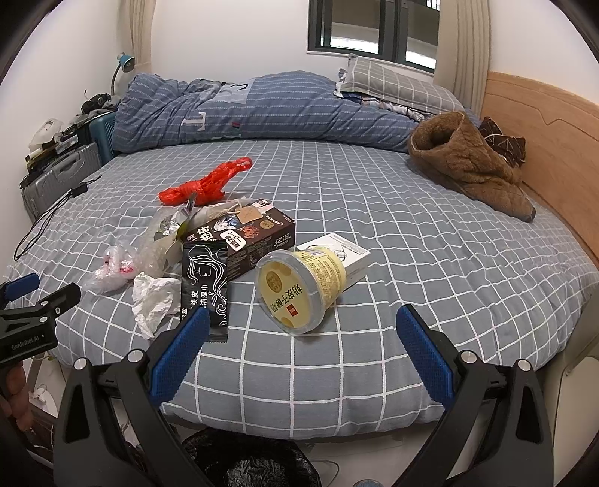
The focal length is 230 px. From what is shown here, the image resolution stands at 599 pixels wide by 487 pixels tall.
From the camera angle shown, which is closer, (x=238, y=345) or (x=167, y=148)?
(x=238, y=345)

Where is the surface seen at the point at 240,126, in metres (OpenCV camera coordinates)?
(-0.264, -0.484, 0.839)

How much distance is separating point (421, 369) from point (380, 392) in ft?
0.50

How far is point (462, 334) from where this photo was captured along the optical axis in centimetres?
23.0

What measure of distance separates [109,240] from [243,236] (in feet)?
1.02

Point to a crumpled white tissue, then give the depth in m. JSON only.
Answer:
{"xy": [154, 300], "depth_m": 0.216}

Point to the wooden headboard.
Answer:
(554, 142)

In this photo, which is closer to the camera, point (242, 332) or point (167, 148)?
point (242, 332)

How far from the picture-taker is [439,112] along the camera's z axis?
809 millimetres

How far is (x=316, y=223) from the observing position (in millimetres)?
404

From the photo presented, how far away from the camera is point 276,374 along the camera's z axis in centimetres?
19.8

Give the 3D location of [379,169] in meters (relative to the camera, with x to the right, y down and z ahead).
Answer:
(0.237, -0.236, 0.679)

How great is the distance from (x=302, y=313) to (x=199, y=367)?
4.87 inches

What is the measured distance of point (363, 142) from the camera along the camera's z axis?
2.894 ft

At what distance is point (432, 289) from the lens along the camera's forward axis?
297 millimetres

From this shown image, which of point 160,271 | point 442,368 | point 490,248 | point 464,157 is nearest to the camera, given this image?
point 442,368

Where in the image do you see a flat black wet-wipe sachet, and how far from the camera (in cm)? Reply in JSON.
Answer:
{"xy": [205, 285], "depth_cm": 24.5}

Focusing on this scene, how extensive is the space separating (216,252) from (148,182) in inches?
20.19

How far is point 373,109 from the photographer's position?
0.83m

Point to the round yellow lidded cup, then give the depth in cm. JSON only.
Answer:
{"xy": [296, 289], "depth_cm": 20.8}

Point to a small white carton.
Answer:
[337,251]

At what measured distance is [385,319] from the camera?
25.1 cm

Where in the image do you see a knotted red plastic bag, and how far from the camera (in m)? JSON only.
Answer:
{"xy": [206, 184], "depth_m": 0.418}
